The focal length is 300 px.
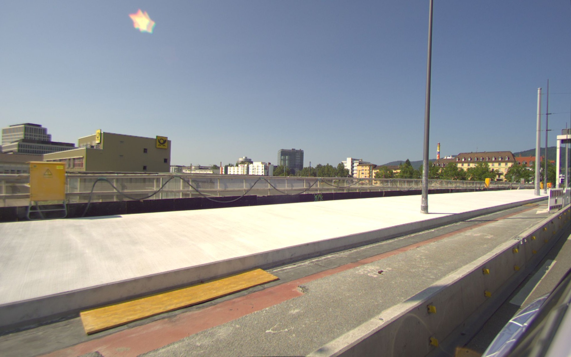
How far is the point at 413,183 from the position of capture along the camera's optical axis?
70.9 feet

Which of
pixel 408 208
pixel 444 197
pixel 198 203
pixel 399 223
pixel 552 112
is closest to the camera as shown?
pixel 399 223

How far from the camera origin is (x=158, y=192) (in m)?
9.80

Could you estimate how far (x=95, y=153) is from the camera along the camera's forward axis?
77715 mm

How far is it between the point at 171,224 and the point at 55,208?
140 inches

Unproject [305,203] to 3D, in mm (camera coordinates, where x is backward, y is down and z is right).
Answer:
(-12407, 1152, 1015)

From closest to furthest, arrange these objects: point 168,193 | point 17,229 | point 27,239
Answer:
point 27,239, point 17,229, point 168,193

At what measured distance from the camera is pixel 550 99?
104 ft

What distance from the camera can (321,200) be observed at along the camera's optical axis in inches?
540

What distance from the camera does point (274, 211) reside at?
395 inches

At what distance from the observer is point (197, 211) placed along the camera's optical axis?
938cm

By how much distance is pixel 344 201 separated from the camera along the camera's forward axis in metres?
13.7

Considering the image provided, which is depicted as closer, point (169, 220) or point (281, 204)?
point (169, 220)

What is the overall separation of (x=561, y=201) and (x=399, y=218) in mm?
10990

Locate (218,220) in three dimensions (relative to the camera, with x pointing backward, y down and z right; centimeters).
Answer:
(-800, 117, -172)

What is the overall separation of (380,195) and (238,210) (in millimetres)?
11675

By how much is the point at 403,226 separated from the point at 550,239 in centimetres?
306

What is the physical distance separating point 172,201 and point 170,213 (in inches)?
47.6

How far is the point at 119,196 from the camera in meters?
9.06

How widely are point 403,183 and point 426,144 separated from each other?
1037 centimetres

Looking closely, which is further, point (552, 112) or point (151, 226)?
point (552, 112)

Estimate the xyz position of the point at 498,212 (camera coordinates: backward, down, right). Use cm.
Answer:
(-1363, 167, 1000)

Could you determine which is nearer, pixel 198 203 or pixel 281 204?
pixel 198 203
